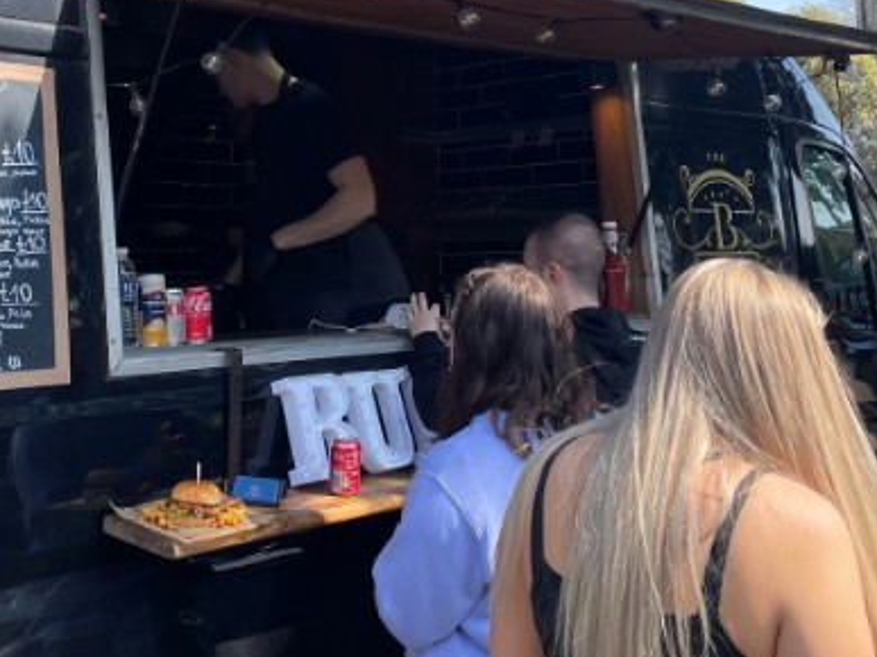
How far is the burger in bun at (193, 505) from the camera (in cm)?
277.3
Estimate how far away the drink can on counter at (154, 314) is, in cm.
348.8
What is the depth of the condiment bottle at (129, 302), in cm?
354.3
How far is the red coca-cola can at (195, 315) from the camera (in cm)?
352.7
